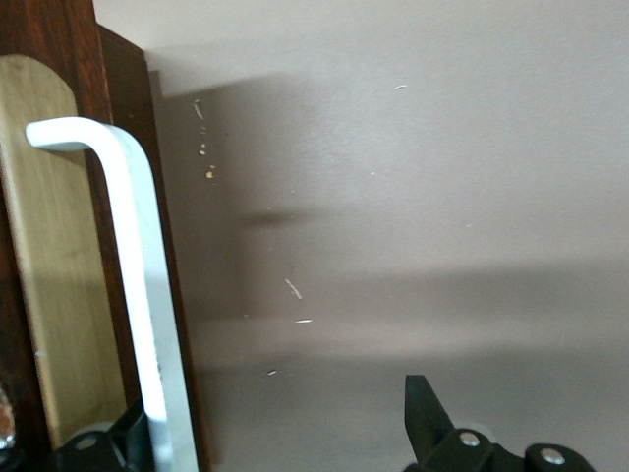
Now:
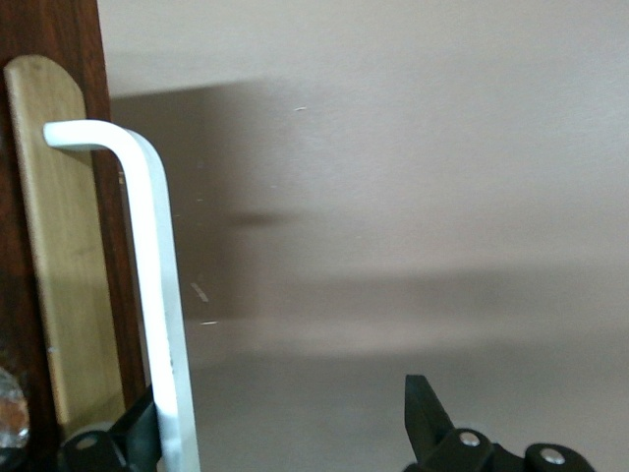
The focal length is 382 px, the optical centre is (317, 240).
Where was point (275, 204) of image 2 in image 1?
[376, 190]
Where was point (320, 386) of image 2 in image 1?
hidden
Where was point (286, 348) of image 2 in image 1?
[389, 348]
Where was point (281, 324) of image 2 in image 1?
[383, 322]
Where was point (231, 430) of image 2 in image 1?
[329, 434]
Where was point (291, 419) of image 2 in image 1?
[394, 425]
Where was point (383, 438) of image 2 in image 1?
hidden
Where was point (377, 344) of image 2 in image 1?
[494, 345]
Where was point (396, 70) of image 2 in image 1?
[516, 31]
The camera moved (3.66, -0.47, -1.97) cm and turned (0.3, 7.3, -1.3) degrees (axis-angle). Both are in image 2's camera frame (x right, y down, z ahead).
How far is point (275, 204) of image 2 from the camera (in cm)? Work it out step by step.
Match in image 1: (376, 190)
Lens distortion: small
Without the rotation = (376, 190) rotated by (-0.3, -7.3, 1.3) degrees = (328, 193)
Parallax in x = 328 − 275 = 53 px
Pixels from centre = 328 − 317 = 11 px
Depth = (focal length × move right − pixels from centre × move ahead) / parallax = (382 × 3.66 − 11 × (-1.97)) / 53 = (1398.12 − (-21.67)) / 53 = 1419.79 / 53 = 26.8 cm
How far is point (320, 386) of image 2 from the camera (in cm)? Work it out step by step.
Match in image 1: hidden, so can't triangulate
Depth by eye ≈ 28.0 cm
